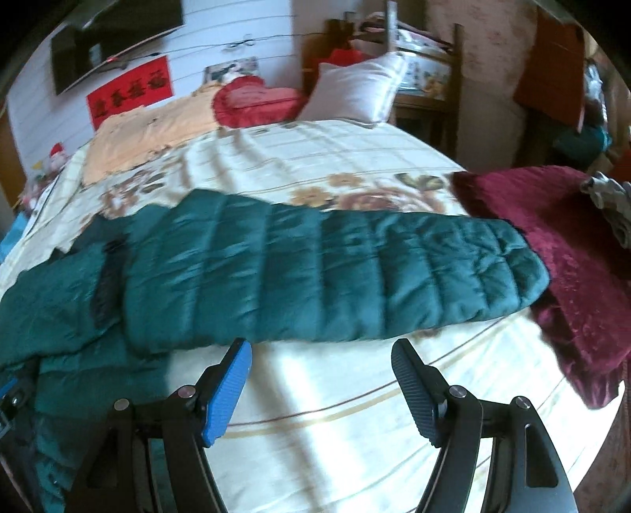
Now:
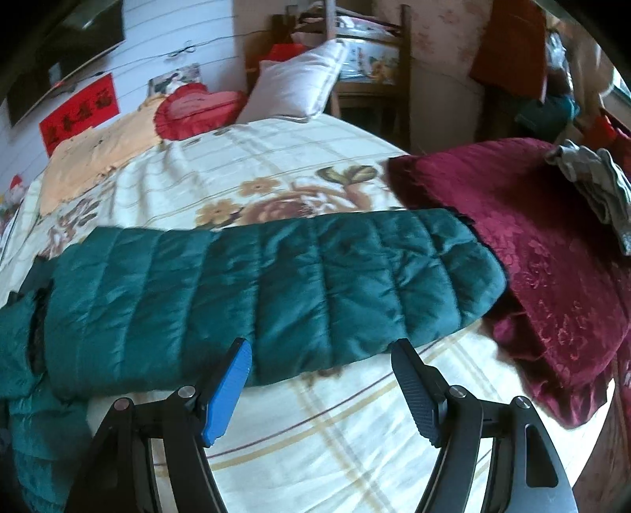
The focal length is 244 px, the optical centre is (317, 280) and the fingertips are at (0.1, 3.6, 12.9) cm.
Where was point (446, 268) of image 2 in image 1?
[508, 264]
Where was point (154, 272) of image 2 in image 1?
[273, 236]
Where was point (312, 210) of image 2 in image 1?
[398, 208]
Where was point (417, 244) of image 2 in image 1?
[488, 244]
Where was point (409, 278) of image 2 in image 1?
[485, 268]
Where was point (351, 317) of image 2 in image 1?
[453, 289]
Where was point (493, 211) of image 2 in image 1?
[537, 227]
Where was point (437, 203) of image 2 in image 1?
[495, 215]
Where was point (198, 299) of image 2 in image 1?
[327, 263]
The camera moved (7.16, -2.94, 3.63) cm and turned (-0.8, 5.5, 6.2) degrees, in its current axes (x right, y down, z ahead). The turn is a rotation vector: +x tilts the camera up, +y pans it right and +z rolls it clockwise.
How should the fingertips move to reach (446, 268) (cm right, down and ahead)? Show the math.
Same point in image 1: (508, 264)
Lens distortion: too large to triangulate
Depth ≈ 17.3 cm
Right of the camera ≈ 10.2 cm
Down from the camera ≈ -0.9 cm
From the fingertips = (right, down, depth) − fingertips = (10.2, -0.9, 17.3) − (0.1, 3.6, 12.9) = (10.1, -4.5, 4.4) cm
Between the fingers? no
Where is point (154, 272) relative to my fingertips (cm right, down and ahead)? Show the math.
Same point in image 1: (273, 236)
Lens distortion: too large to triangulate
Depth ≈ 16.5 cm
Right of the camera ≈ -13.2 cm
Down from the camera ≈ -0.6 cm
From the fingertips = (right, down, depth) − fingertips = (-13.2, -0.6, 16.5) − (0.1, 3.6, 12.9) = (-13.3, -4.2, 3.6) cm
Between the fingers? no
